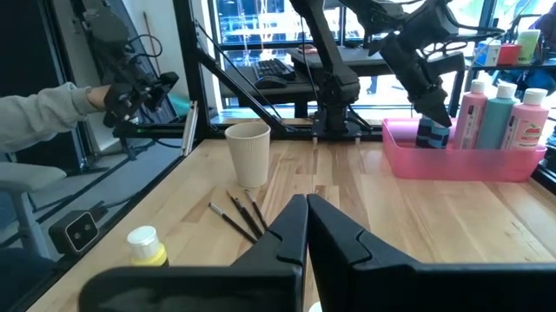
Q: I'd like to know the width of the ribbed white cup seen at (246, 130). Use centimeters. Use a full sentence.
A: From the image, the width of the ribbed white cup seen at (246, 130) is estimated at 6.7 centimeters.
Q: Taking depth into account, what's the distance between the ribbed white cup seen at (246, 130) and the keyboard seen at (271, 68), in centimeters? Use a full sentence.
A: The distance of the ribbed white cup seen at (246, 130) from the keyboard seen at (271, 68) is about 75.7 centimeters.
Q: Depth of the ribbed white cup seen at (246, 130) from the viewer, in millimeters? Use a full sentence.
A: Measured from the camera, the ribbed white cup seen at (246, 130) is 545 millimeters away.
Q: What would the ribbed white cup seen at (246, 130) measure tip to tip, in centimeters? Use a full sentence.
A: The longest visible dimension of the ribbed white cup seen at (246, 130) is 12.3 centimeters.
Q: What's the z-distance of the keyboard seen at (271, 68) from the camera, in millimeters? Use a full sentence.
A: The distance between the lens and the keyboard seen at (271, 68) is 1224 millimeters.
